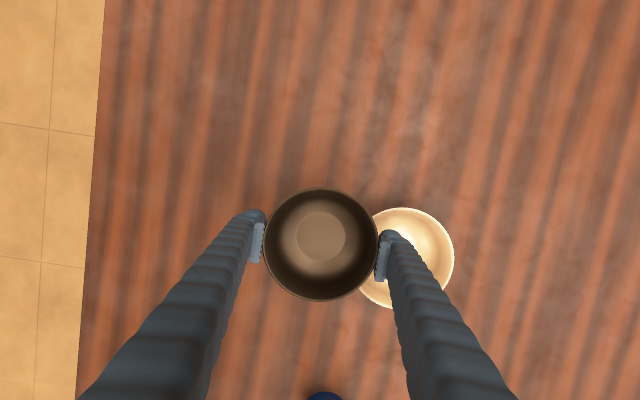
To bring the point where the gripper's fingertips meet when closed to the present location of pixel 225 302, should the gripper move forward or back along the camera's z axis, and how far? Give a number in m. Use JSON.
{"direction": "back", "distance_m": 0.177}

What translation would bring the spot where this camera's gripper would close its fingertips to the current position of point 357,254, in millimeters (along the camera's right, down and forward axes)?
(39, 13, 8)

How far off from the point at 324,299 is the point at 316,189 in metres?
0.10

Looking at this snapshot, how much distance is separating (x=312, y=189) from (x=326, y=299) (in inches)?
4.16

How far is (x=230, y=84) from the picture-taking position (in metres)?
0.34

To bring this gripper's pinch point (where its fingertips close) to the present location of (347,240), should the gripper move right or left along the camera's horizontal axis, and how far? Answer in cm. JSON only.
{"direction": "right", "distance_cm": 2.9}

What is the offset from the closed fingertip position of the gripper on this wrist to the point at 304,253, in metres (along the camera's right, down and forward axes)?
(-0.017, 0.013, 0.018)

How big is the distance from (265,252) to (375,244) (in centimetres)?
10.4

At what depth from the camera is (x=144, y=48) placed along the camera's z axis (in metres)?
0.34

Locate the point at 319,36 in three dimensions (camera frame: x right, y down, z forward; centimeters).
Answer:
(-0.1, -18.4, 33.4)

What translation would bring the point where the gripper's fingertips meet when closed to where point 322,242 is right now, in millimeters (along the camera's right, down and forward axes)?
(3, 1, 17)

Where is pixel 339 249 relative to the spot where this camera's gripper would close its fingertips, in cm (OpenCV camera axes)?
(2.1, 0.9, 1.7)

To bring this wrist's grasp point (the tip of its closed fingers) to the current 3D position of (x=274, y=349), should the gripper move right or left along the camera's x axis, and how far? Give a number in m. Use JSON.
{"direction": "left", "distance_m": 0.057}

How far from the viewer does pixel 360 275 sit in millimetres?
288

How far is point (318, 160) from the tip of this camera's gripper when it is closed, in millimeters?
102

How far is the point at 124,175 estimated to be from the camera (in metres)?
0.35

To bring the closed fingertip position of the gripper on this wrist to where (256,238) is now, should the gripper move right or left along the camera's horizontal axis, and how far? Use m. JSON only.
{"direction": "left", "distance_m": 0.057}

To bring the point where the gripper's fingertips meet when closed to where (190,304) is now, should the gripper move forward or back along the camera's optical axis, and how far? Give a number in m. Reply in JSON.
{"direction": "back", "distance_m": 0.191}

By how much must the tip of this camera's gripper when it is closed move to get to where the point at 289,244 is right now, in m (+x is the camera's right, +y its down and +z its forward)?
(-0.032, 0.003, 0.013)

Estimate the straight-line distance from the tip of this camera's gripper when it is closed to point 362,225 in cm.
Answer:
4.7
